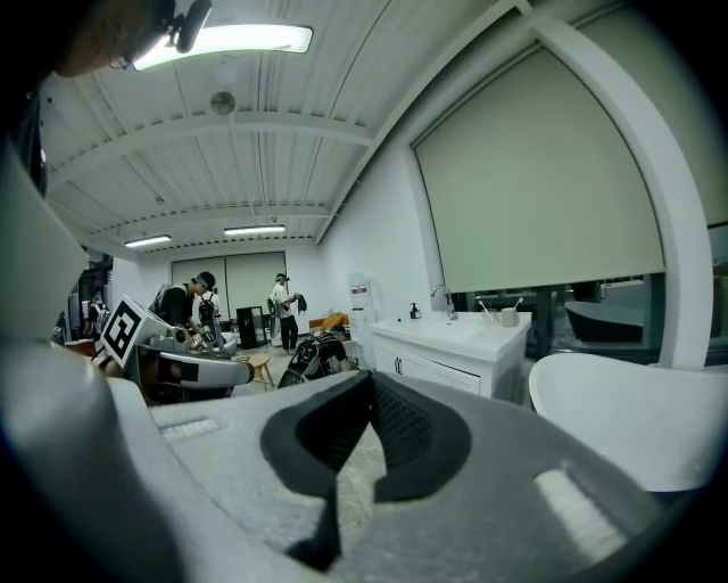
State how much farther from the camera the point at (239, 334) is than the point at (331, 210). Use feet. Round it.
Just about 2ft.

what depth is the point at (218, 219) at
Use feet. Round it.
It's roughly 8ft from the lens.

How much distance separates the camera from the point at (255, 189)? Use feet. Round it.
The depth is 8ft.

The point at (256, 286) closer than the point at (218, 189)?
No.

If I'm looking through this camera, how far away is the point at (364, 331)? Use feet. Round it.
Roughly 7ft.

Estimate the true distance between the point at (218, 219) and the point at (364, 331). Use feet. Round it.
I'd say 11ft.

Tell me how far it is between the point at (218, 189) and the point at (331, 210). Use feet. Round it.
approx 7ft

